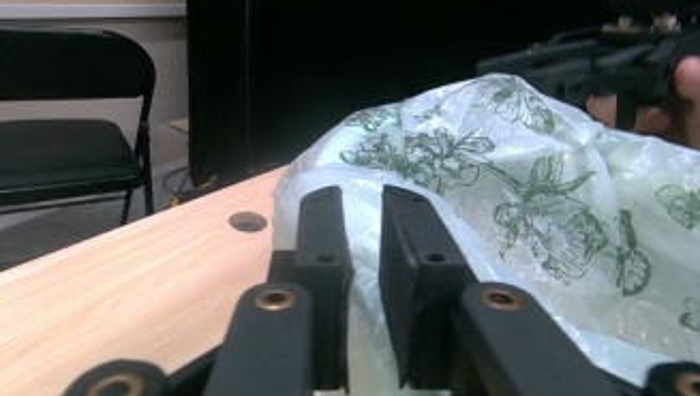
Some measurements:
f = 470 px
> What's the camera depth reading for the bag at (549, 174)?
roughly 21.2 centimetres
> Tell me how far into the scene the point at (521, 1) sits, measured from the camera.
roughly 122.7 centimetres
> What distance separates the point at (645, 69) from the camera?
roughly 27.2 centimetres
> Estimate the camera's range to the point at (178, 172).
roughly 205.3 centimetres
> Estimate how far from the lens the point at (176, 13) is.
roughly 171.4 centimetres
